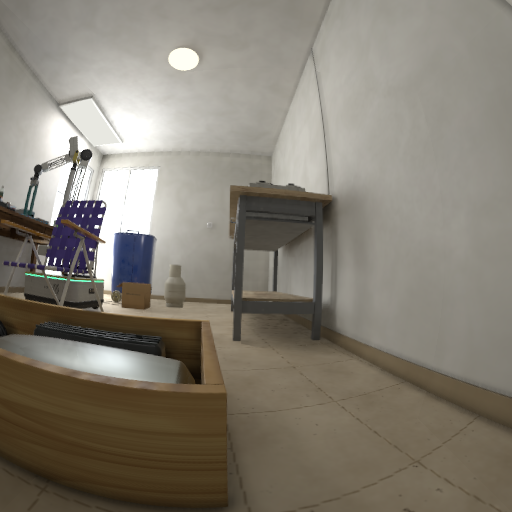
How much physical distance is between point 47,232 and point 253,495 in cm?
261.1

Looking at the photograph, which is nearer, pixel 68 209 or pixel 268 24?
pixel 68 209

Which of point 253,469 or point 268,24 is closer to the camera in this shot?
point 253,469

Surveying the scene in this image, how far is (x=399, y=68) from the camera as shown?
0.63 meters

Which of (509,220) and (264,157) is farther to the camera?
(264,157)

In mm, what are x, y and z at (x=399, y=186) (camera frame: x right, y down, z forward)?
(540, -262, 765)

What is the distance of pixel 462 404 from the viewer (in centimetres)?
37.1

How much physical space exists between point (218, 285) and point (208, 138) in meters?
2.28

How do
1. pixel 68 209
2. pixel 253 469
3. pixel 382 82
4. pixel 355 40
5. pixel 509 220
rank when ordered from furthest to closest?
1. pixel 68 209
2. pixel 355 40
3. pixel 382 82
4. pixel 509 220
5. pixel 253 469

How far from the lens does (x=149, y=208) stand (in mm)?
3614

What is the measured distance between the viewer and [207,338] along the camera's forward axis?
18.62 inches

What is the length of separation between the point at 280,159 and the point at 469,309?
121.42 inches

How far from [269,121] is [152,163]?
2.11 m

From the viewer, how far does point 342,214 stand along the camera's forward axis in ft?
4.16

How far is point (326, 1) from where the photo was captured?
3.519 ft

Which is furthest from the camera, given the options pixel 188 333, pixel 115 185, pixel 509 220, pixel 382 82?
pixel 115 185

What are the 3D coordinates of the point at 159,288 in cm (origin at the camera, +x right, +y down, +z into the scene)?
(-148.0, 49.8, 345.2)

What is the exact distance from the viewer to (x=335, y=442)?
36.8 centimetres

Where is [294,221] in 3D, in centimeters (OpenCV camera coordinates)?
(23.5, -21.0, 143.9)

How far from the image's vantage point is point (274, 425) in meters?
0.45

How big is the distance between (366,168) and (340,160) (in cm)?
32.1

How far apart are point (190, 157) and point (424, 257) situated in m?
3.89

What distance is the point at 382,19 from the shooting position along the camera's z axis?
618mm
